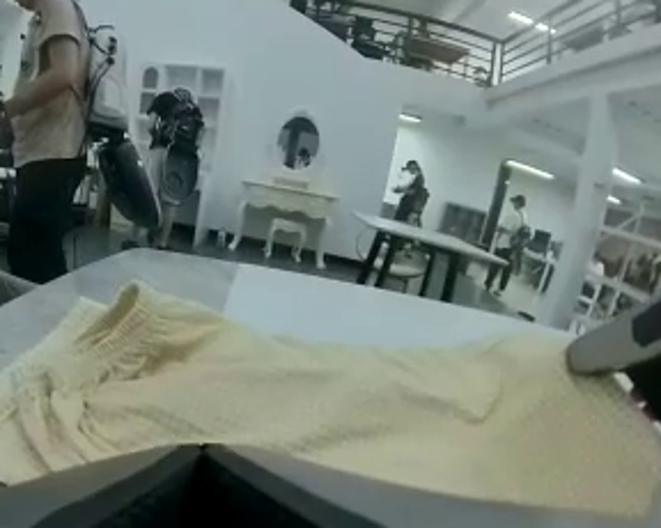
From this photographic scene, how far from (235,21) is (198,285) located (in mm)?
3953

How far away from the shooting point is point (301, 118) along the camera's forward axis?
3.69 m

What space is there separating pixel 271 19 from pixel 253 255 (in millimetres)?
2599

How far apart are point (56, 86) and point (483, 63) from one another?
6233 millimetres

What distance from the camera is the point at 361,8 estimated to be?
501.0cm

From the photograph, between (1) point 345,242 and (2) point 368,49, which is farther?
(2) point 368,49

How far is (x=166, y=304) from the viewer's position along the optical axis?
9.94 inches

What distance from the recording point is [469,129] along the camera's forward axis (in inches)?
242.70

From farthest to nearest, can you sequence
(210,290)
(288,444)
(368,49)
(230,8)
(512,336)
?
(368,49) → (230,8) → (512,336) → (210,290) → (288,444)

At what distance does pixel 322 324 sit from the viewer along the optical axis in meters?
0.46

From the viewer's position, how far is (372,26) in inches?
204.82

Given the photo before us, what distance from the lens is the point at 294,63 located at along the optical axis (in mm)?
3530

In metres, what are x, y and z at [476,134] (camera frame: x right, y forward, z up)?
(2.656, 6.226, 2.226)

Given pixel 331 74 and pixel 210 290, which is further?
pixel 331 74

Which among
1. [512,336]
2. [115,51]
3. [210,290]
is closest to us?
[210,290]

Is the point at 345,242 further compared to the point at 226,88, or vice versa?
the point at 345,242

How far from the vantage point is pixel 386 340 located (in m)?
0.47

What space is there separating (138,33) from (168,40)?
0.40 metres

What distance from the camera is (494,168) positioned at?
255.94 inches

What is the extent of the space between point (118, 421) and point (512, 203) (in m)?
7.52

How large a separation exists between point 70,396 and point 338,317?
36.6 cm

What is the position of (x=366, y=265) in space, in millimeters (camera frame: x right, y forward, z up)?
(217, 2211, -7)

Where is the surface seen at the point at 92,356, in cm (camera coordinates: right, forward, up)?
(-17.0, 21.1, -7.2)
